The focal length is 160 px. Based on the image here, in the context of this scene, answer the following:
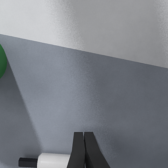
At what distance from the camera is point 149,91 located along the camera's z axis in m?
0.131

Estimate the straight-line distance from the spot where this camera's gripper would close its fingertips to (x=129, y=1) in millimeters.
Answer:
108

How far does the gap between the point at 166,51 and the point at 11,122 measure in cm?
13.4

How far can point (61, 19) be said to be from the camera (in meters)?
0.108

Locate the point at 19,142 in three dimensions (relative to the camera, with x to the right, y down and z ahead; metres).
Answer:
(-0.057, 0.052, 0.136)

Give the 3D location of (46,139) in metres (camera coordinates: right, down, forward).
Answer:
(-0.033, 0.049, 0.137)

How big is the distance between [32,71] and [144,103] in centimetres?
9.4

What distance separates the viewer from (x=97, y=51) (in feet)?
0.383

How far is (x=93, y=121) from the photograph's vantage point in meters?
0.135

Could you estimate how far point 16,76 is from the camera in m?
0.117

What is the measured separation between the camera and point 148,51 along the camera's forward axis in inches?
4.75

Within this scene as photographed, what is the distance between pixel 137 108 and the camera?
0.135 meters

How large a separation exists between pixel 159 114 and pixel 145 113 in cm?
1.2

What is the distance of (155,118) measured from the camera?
140mm

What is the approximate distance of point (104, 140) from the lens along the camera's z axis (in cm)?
14.3

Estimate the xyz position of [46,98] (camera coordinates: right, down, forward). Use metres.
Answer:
(-0.030, 0.012, 0.125)

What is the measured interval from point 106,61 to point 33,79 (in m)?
0.057

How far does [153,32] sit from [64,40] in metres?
0.064

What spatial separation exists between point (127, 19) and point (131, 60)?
2.9cm
